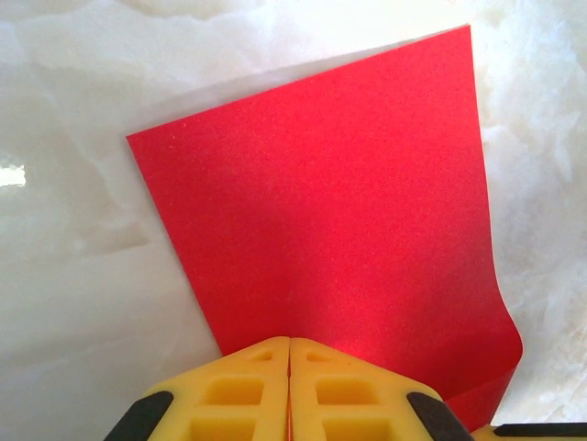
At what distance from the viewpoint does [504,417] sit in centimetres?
15.3

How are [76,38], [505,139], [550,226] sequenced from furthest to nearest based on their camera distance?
1. [550,226]
2. [505,139]
3. [76,38]

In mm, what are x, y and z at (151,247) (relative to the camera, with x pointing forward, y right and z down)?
(75, -28, 5)

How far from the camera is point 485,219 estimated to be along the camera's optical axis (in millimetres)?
119

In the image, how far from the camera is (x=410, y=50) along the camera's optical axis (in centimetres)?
9.1

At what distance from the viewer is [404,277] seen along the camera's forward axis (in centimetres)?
10.9

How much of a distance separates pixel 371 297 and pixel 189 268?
5.4cm

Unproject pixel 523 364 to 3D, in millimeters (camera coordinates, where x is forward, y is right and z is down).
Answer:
(150, 99, 59)

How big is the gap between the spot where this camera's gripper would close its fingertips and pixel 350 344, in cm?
2.1

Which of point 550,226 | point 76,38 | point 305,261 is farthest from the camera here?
point 550,226

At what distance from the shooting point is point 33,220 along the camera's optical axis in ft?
0.212

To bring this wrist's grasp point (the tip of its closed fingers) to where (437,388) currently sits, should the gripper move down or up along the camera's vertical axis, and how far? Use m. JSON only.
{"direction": "down", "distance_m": 0.024}

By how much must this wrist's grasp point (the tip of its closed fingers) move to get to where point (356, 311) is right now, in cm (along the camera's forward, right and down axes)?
(0.9, 1.9, -0.9)

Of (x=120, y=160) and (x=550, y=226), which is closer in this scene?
(x=120, y=160)

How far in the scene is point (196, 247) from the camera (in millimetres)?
79

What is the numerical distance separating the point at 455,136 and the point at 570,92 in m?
0.057

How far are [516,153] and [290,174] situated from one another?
8.4 centimetres

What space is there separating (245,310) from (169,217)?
0.029 m

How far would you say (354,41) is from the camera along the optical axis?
0.277ft

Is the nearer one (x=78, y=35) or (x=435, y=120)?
(x=78, y=35)

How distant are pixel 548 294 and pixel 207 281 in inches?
5.58

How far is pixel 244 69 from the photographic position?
7.5cm

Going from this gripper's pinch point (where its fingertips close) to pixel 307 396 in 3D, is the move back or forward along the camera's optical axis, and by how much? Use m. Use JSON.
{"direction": "back", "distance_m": 0.031}

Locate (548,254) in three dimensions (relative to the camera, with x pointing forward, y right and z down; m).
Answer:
(0.140, 0.103, 0.012)

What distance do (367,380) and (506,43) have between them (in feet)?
0.341

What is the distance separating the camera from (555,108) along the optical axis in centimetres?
12.3

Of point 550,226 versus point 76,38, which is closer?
point 76,38
